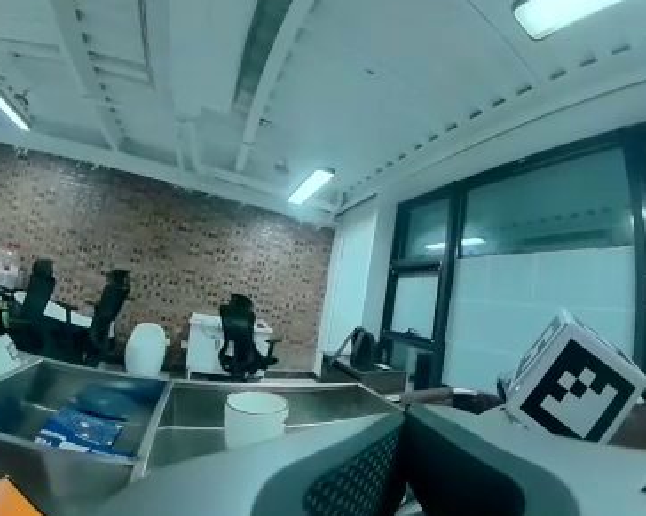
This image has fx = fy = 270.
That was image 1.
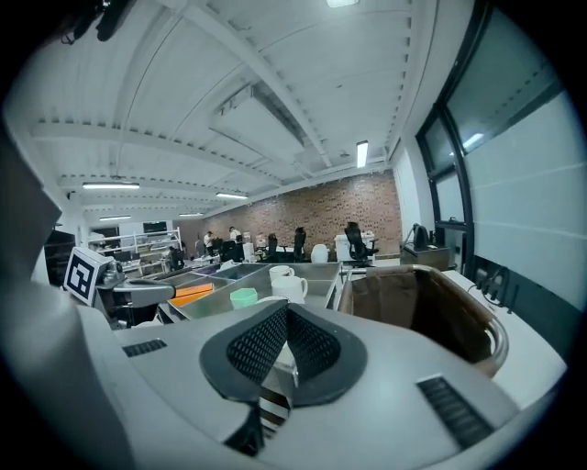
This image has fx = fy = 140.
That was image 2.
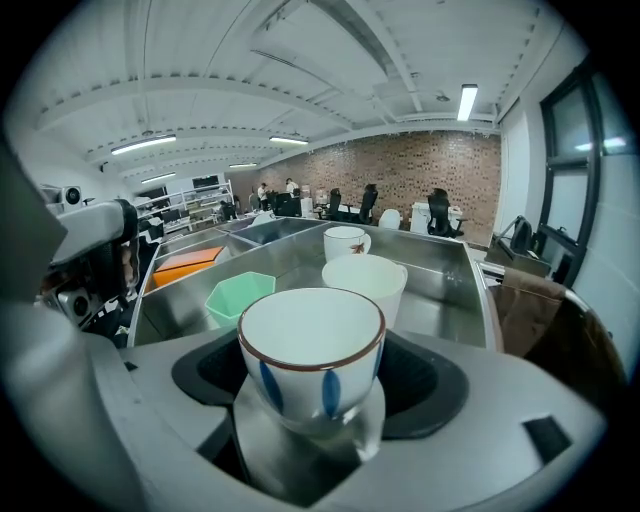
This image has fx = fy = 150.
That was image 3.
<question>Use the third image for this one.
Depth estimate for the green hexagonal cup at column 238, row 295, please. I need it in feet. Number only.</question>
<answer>0.5</answer>
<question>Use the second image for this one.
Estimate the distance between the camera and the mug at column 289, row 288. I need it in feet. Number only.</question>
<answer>1.1</answer>
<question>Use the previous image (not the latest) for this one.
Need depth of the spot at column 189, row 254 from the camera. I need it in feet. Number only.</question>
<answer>17.3</answer>
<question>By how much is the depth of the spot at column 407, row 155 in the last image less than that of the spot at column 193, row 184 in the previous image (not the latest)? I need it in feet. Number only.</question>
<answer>2.5</answer>
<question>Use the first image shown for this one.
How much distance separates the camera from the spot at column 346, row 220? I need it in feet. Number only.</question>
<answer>13.8</answer>
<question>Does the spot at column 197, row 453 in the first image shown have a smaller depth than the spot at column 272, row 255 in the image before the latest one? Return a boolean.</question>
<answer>true</answer>
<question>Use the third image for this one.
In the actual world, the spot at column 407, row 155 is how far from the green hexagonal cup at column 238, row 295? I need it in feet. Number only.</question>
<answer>13.5</answer>
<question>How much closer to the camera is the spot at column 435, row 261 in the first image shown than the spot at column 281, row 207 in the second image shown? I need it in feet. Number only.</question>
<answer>7.3</answer>
